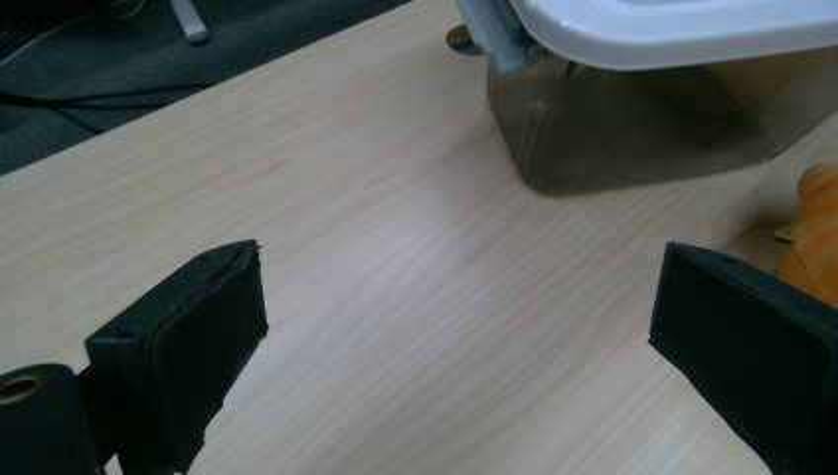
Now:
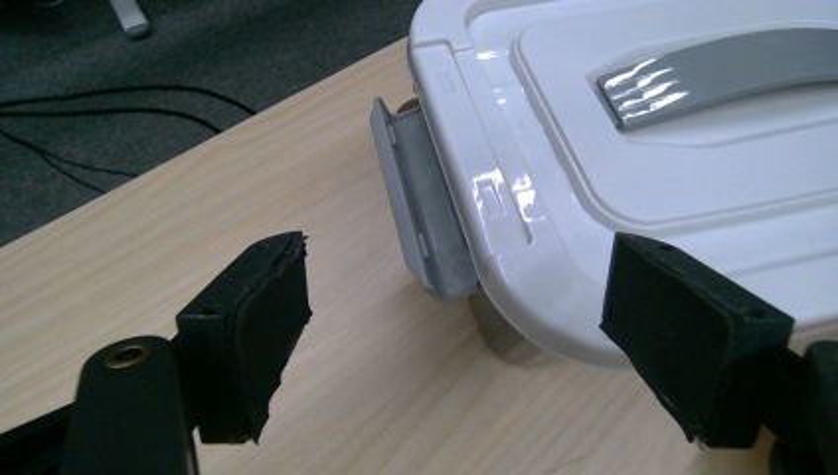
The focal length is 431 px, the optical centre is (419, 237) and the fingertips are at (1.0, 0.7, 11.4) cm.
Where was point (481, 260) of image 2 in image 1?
[527, 11]
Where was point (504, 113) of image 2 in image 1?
out of view
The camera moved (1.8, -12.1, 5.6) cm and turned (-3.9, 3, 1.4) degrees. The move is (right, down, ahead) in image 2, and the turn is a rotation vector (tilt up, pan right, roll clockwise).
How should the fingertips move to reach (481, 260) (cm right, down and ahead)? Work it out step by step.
Same point in image 1: (527, 11)
Lens distortion: small
With the camera's turn undone = (527, 11) rotated by (3.9, -3, -1.4) degrees = (501, -27)
Disparity in y = -27 - 260 = -287 px
Pixels from centre = -27 - 237 = -264 px
Depth = (focal length * move down - pixels from centre * move ahead) / disparity = (431 * (-12.1) - (-264) * 5.6) / (-287) = (-5215.1 - (-1478.4)) / (-287) = -3736.7 / (-287) = 13.0 cm
Right of the camera = (x - centre x) * depth / focal length = (481 - 419) * 13.0 / 431 = 1.9 cm
Down from the camera = (y - centre y) * depth / focal length = (260 - 237) * 13.0 / 431 = 0.7 cm
From the fingertips = (right, down, depth) - fingertips = (1.9, 0.7, 13.0) - (1.0, 0.7, 11.4) = (0.9, 0.0, 1.6) cm
Between the fingers? no
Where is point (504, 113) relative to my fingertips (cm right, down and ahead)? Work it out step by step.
Same point in image 1: out of view, so can't triangulate
Depth ≈ 15.9 cm
Right of the camera = (x - centre x) * depth / focal length = (504 - 419) * 15.9 / 431 = 3.1 cm
Down from the camera = (y - centre y) * depth / focal length = (113 - 237) * 15.9 / 431 = -4.6 cm
From the fingertips = (right, down, depth) - fingertips = (3.1, -4.6, 15.9) - (1.0, 0.7, 11.4) = (2.1, -5.3, 4.5) cm
Between the fingers? no
